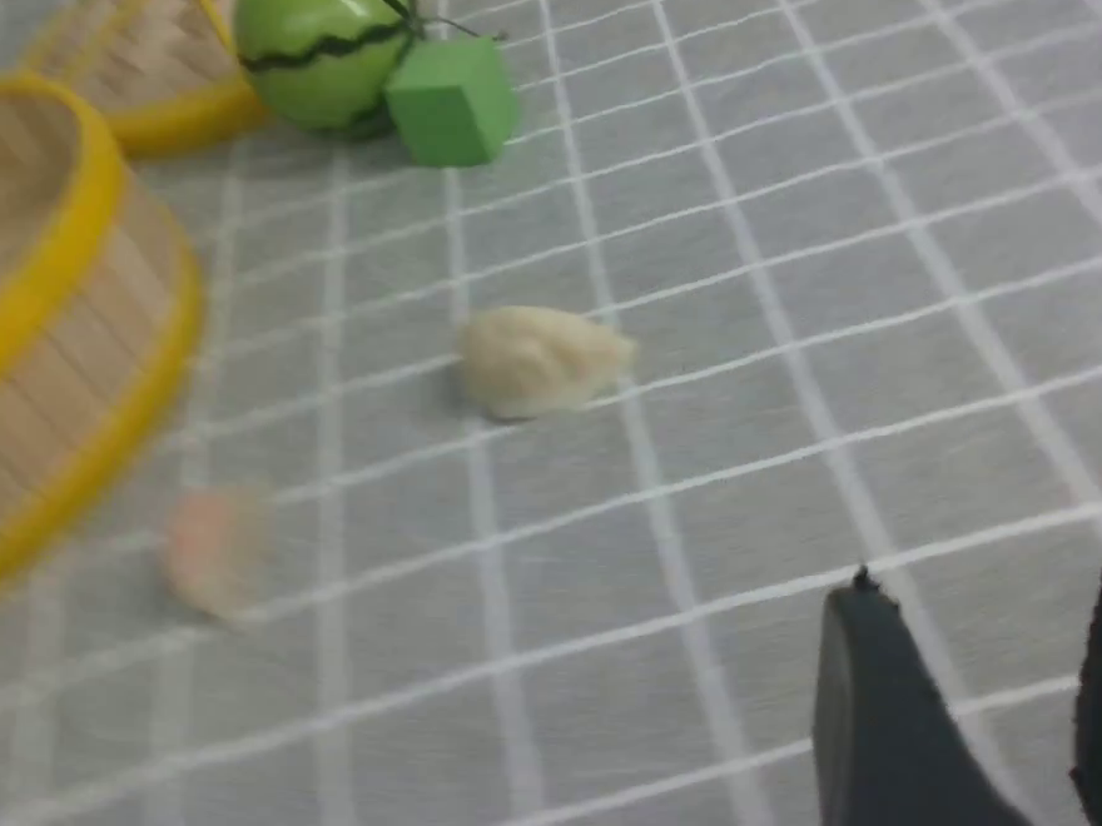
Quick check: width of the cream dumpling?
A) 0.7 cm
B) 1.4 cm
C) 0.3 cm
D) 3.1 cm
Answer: D
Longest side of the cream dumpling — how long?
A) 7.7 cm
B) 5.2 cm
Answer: B
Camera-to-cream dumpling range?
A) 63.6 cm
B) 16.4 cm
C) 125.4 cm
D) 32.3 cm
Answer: D
